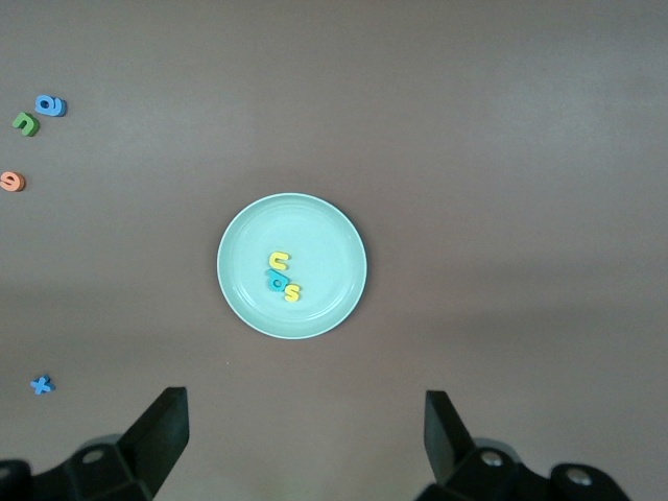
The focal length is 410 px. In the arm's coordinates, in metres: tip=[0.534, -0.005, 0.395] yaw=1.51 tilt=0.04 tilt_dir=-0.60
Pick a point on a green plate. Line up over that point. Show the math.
Green plate: pixel (323, 239)
Spot straight below the gripper: (331, 253)
Offset right in the picture ≈ -0.011 m
Offset up in the picture ≈ 0.018 m
Picture right, in the arm's axes = (cos(yaw), sin(yaw)) = (cos(1.51), sin(1.51)) = (0.061, 0.998)
Picture up, in the arm's axes = (-sin(yaw), cos(yaw)) = (-0.998, 0.061)
Move = offset right × picture right + offset up × picture up = -0.011 × (0.061, 0.998) + 0.018 × (-0.998, 0.061) = (-0.019, -0.010) m
New position = tip + move = (0.534, -0.005) + (-0.019, -0.010) = (0.515, -0.015) m
Distance to move = √((-0.019)² + (-0.010)²) = 0.021 m
Lined up to begin with (within 0.02 m)? 0.021 ≥ 0.02, so no
